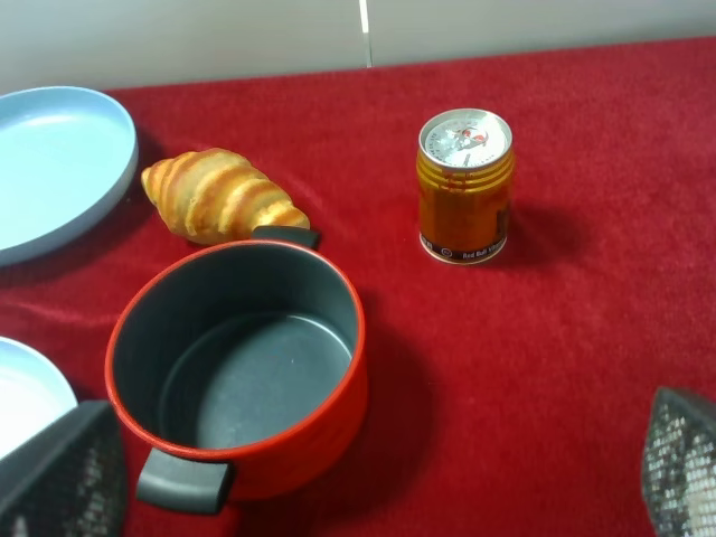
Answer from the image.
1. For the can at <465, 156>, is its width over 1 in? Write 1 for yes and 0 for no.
1
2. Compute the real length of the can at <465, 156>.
10.8 cm
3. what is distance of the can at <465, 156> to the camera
43.9 cm
